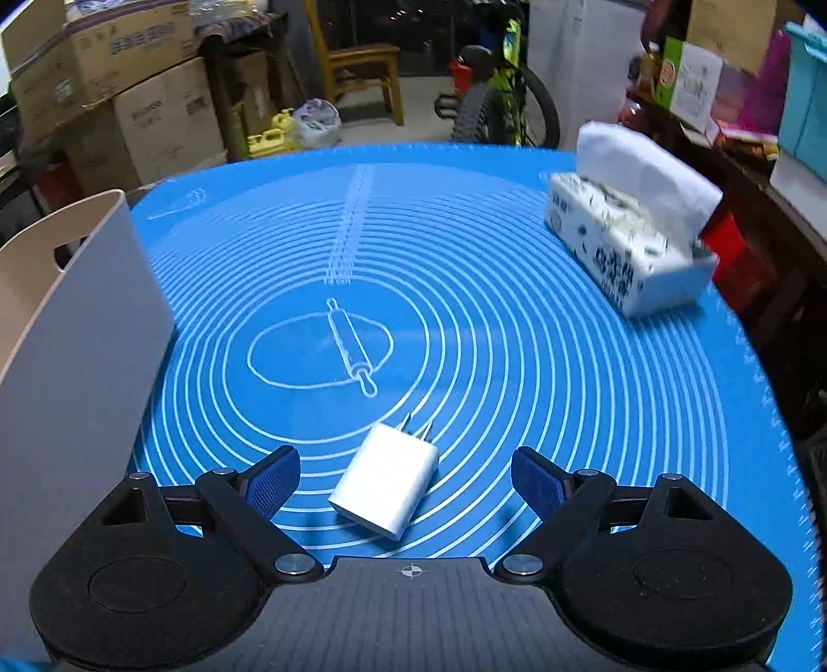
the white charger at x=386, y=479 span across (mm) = 35
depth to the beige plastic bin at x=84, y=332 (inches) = 5.6
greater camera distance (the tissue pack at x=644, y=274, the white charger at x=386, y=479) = tissue pack
